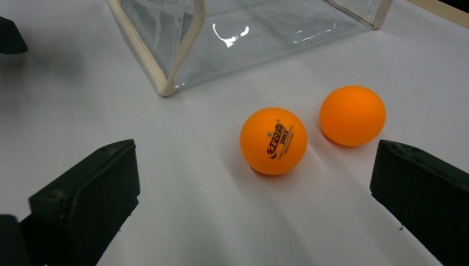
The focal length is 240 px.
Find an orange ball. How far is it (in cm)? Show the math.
Location: (272, 135)
Opposite edges: (240, 141), (306, 141)
Size in the image = 306 − 240 = 66 px
Real size ≈ 3.7 cm
Depth = focal length × real size ÷ size in the image = 240 × 3.7 ÷ 66 = 13.5 cm
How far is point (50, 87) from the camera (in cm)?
19.7
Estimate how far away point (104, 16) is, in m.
0.272
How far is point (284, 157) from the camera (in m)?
0.129
